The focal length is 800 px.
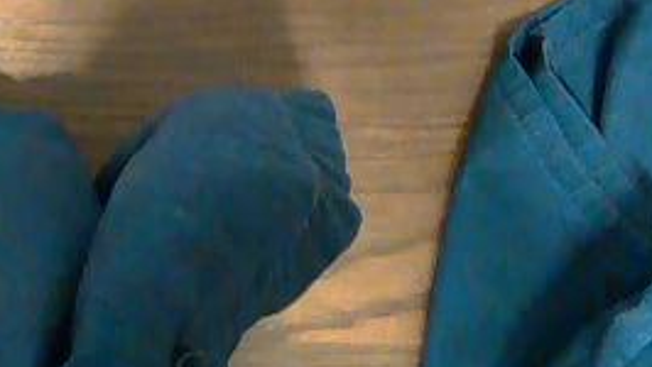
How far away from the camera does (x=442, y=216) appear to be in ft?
1.122

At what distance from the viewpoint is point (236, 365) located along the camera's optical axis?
314mm

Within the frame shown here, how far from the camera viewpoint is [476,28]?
347mm

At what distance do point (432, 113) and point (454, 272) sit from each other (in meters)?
0.064

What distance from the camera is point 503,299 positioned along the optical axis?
33.6 cm

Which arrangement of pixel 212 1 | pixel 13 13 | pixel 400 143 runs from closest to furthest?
pixel 13 13
pixel 212 1
pixel 400 143

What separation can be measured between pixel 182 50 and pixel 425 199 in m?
0.115

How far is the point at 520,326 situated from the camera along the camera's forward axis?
0.336m

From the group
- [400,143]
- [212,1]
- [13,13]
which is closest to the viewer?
[13,13]

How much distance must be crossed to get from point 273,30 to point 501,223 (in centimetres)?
11.8

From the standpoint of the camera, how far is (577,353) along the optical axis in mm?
327

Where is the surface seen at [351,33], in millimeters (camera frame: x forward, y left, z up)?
(330, -9, 61)

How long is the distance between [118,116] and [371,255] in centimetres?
11.5

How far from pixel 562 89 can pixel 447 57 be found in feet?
0.147

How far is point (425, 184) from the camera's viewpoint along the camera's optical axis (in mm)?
340

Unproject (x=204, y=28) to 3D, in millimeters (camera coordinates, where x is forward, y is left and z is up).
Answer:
(310, 48, 61)

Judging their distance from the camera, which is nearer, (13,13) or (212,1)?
(13,13)

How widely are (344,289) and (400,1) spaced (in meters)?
0.120

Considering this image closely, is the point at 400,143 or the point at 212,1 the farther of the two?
the point at 400,143

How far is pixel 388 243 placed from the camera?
1.097 ft

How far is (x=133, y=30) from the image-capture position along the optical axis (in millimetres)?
301

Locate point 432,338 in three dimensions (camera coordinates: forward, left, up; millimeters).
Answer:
(333, -39, -60)
